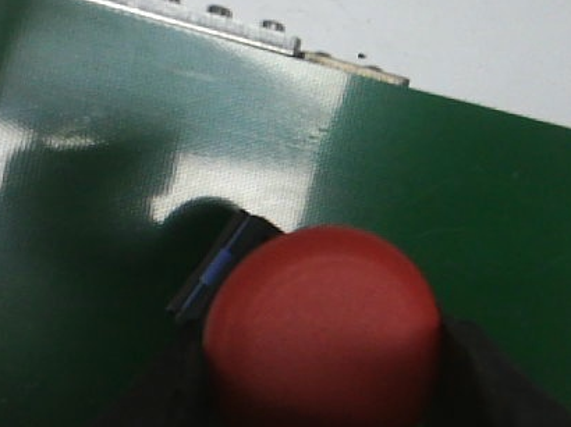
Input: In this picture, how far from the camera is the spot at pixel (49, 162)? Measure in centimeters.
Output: I'd estimate 16.8 cm.
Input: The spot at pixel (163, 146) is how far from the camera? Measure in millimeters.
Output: That's 174 mm.
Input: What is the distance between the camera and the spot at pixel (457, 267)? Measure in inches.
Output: 7.6 in.
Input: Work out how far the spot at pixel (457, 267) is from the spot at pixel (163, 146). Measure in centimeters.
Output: It comes to 8.9 cm.
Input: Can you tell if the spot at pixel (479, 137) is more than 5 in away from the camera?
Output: yes
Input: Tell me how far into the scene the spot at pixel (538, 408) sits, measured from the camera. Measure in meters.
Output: That's 0.088 m.
